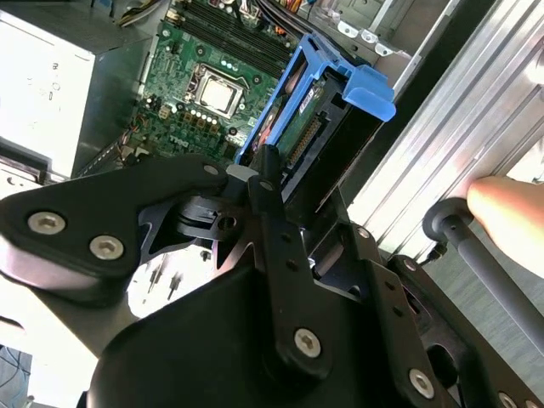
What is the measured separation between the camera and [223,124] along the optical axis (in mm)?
447

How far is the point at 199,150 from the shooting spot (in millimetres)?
468

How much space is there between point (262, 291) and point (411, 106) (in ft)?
0.83

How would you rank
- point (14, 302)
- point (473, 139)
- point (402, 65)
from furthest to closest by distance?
point (473, 139)
point (402, 65)
point (14, 302)

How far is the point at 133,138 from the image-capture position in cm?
45.6

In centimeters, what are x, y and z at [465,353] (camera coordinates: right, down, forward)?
(5.3, 4.2, 9.2)

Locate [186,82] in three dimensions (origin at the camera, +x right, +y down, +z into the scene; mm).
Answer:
(-106, -151, 420)

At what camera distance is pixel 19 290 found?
0.06 metres

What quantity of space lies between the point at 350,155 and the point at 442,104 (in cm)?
39.0

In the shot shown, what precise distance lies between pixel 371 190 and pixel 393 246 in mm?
121

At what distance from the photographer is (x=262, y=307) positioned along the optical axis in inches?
2.86

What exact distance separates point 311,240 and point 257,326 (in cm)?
7.0

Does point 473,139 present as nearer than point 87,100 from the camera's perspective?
No

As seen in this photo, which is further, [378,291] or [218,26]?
[218,26]

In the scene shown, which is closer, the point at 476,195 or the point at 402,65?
the point at 402,65

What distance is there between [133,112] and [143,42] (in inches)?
3.93

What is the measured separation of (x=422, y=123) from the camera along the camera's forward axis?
1.511 ft

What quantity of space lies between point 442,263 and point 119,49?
177.3 cm

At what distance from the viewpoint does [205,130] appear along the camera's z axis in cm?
45.2

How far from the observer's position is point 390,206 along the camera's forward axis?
1.737 ft

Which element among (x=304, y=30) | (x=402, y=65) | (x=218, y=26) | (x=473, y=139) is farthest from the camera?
(x=473, y=139)

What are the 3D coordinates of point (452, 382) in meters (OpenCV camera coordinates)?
(0.049, 0.049, 0.091)

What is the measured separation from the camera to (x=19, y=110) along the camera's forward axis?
29.9cm
